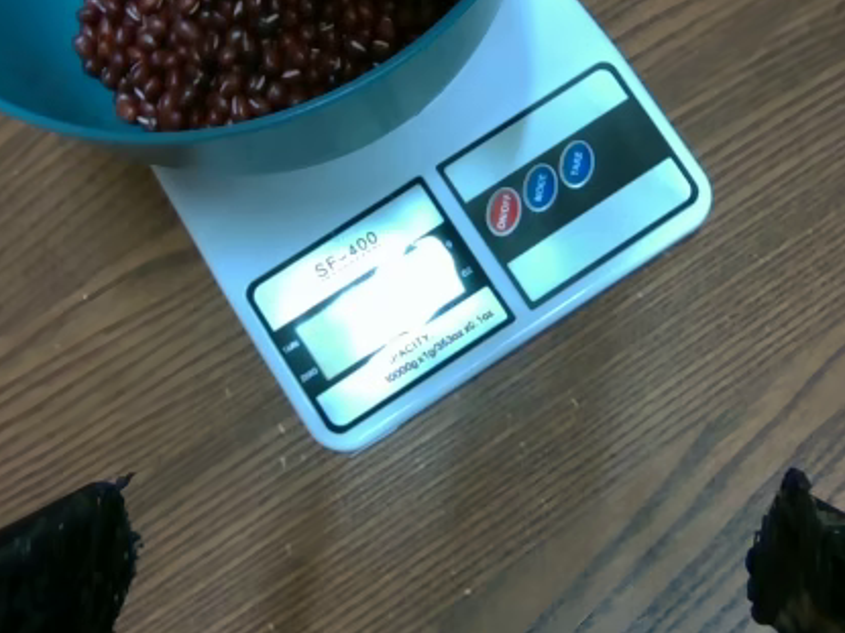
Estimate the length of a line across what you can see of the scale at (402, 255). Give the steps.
True size ~ 15.2 cm
Edge pixels: (240, 321), (636, 78)
Apparent size = sqrt((636 - 240)**2 + (321 - 78)**2) = 465 px
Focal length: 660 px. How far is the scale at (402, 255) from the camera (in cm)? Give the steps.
Depth = focal length * true size / apparent size = 660 * 15.2 / 465 = 21.6 cm
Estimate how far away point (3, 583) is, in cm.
7.0
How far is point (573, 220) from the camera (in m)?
0.214
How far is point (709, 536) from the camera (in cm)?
20.7
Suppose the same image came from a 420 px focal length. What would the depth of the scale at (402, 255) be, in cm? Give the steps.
Depth = focal length * true size / apparent size = 420 * 15.2 / 465 = 13.7 cm
